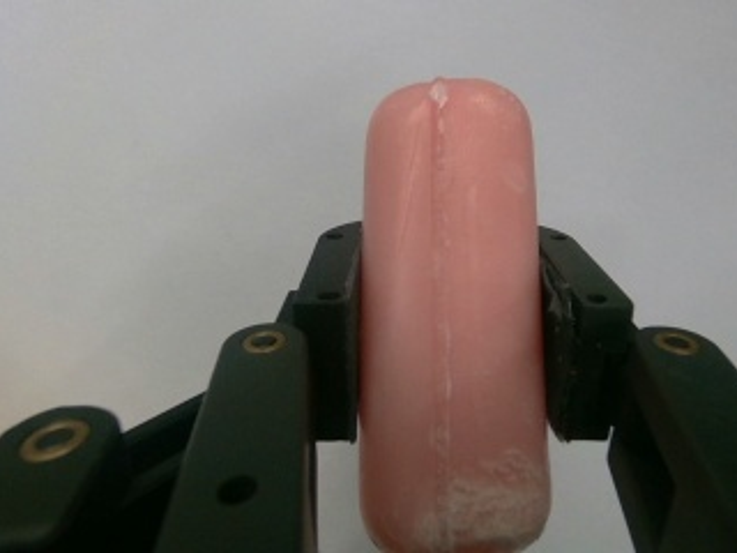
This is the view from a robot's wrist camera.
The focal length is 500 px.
farther from viewpoint the point at (484, 519) vs the point at (24, 120)	the point at (24, 120)
the point at (169, 404) depth from viewpoint	186 millimetres
sensor-to-point at (266, 95) distance	229 millimetres
the point at (107, 56) depth value	240 millimetres
the point at (574, 63) distance from viewpoint	227 millimetres
